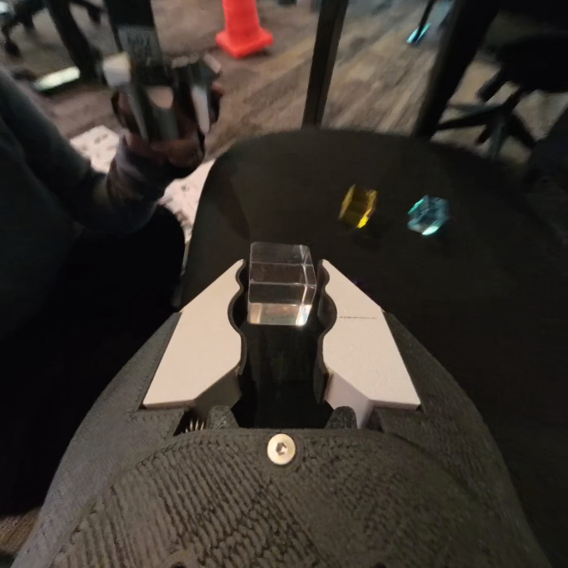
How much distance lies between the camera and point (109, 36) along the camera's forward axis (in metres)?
1.536

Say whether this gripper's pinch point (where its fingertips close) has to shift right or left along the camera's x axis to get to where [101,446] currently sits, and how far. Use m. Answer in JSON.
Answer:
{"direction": "left", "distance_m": 0.041}

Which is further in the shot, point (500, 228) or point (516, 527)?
point (500, 228)

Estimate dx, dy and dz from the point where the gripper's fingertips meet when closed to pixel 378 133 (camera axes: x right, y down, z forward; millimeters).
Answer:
(126, -186, 164)

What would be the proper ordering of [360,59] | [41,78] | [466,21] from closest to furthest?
[466,21], [41,78], [360,59]

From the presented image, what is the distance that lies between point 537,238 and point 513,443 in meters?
0.253

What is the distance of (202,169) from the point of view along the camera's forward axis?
96.0 centimetres

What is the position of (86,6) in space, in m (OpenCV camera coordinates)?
(-1.166, -1.643, 1.410)

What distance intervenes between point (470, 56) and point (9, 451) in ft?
2.327

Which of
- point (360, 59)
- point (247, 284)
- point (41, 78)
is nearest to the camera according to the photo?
point (247, 284)

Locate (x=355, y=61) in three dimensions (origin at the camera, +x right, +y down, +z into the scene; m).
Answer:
(0.517, -1.608, 1.723)

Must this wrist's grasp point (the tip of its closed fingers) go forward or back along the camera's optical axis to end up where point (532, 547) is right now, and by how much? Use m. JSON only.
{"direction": "back", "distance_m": 0.112}

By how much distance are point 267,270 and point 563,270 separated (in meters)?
0.346

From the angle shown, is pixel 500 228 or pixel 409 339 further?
pixel 500 228

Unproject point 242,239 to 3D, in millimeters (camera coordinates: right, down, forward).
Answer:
(-40, -43, 231)

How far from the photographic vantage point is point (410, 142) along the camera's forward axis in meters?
0.319

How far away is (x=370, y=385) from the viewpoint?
6.7 centimetres

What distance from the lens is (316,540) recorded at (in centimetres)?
3.9

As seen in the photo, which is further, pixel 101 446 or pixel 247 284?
pixel 247 284

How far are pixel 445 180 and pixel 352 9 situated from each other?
135.14 inches

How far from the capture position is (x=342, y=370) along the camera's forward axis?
7.1cm

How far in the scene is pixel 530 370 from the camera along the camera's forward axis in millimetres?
191

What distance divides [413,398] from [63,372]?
0.460 m

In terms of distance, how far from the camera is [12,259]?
28.6 cm

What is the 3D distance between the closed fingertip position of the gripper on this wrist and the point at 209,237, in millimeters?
119

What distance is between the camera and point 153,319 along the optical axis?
42.8 centimetres

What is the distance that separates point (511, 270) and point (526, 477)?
0.187m
